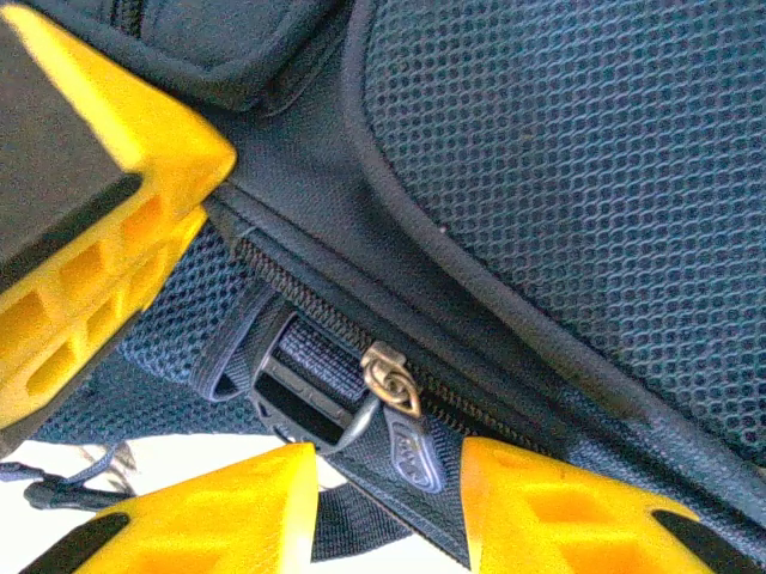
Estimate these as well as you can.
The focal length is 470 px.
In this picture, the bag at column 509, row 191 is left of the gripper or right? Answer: right
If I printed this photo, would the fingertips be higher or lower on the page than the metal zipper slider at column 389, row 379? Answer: lower
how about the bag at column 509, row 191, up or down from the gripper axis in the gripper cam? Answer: up
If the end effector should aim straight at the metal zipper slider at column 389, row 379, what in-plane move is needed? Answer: left 0.000 meters and up 0.017 meters
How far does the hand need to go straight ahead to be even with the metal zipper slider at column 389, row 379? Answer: approx. 0.006 meters
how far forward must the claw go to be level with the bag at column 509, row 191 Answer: approx. 0.012 meters
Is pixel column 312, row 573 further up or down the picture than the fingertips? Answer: down
